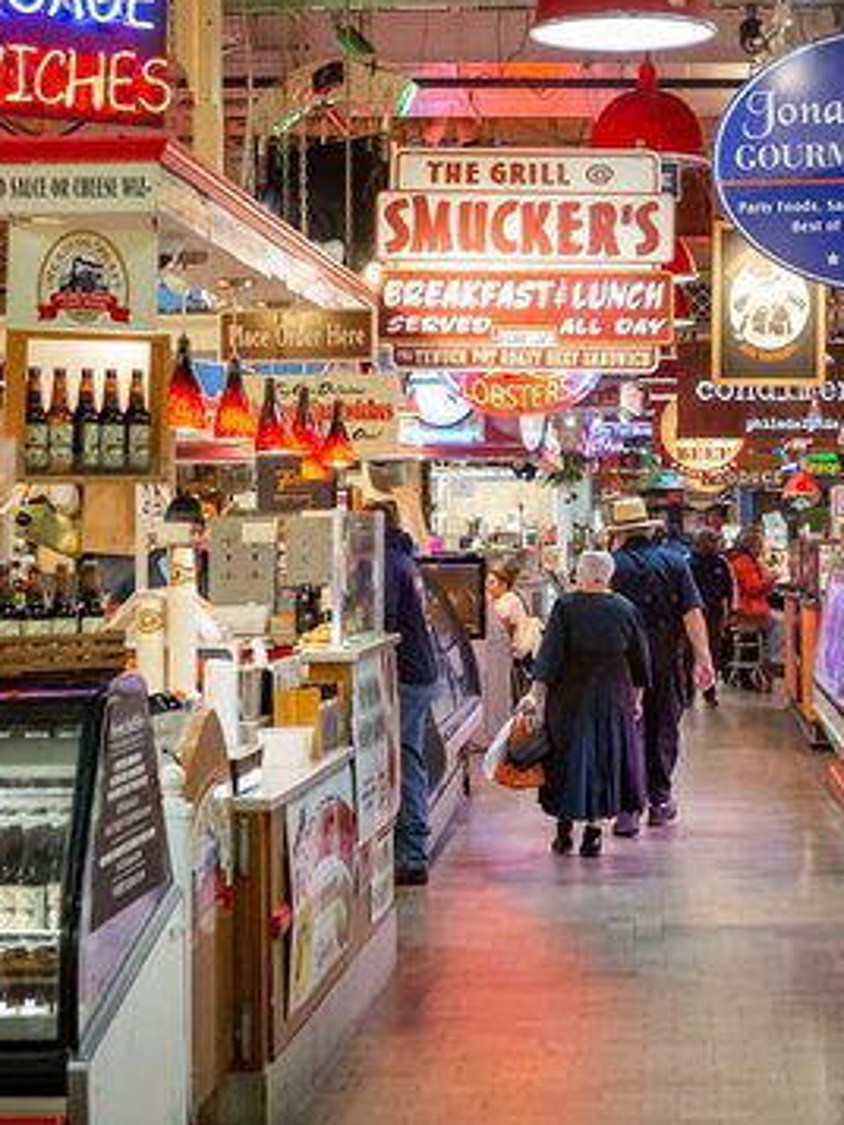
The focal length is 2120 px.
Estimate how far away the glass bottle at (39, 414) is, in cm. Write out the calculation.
Edge pixels: (36, 368), (36, 473)
Actual span ≈ 32.0 cm
Span in the image = 473 − 368 = 105 px
Distance = focal length × actual span / span in the image = 2120 × 32.0 / 105 = 646.1 cm
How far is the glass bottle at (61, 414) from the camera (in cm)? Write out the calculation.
Edge pixels: (59, 367), (61, 474)
Actual span ≈ 32.7 cm
Span in the image = √((61 − 59)² + (474 − 367)²) = 107 px
Distance = focal length × actual span / span in the image = 2120 × 32.7 / 107 = 647.9 cm
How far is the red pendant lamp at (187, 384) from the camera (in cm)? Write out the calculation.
Edge pixels: (182, 338), (188, 432)
Actual span ≈ 36.7 cm
Span in the image = √((188 − 182)² + (432 − 338)²) = 94 px
Distance = focal length × actual span / span in the image = 2120 × 36.7 / 94 = 827.7 cm
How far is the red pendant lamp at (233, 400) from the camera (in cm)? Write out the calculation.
Edge pixels: (234, 362), (233, 440)
Actual span ≈ 37.2 cm
Span in the image = √((234 − 233)² + (440 − 362)²) = 78 px
Distance = focal length × actual span / span in the image = 2120 × 37.2 / 78 = 1011.1 cm
